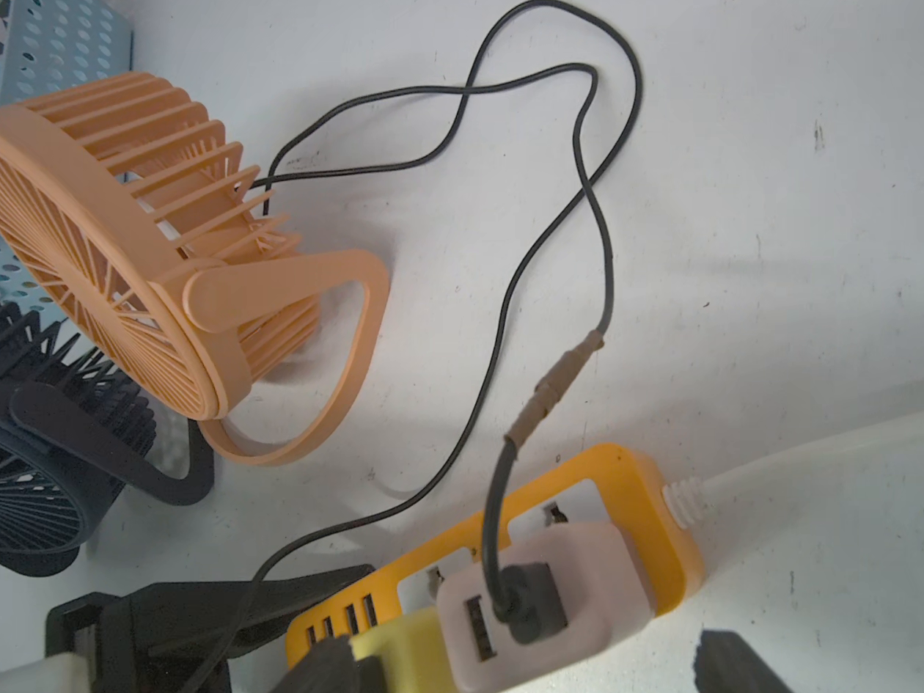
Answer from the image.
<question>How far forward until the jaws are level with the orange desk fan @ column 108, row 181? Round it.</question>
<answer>The forward distance from the fingertips along the gripper's pointing direction to the orange desk fan @ column 108, row 181 is 11 centimetres.</answer>
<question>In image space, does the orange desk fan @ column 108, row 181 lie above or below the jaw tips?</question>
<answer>In the image, the orange desk fan @ column 108, row 181 is above the jaw tips.</answer>
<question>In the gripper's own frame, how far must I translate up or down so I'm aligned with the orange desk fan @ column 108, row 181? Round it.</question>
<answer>The up/down offset of the orange desk fan @ column 108, row 181 from the tool axis, in the gripper's frame, is 7 centimetres up.</answer>
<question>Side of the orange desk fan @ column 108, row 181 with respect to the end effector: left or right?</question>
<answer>In the photo, the orange desk fan @ column 108, row 181 is found to the left of the gripper.</answer>
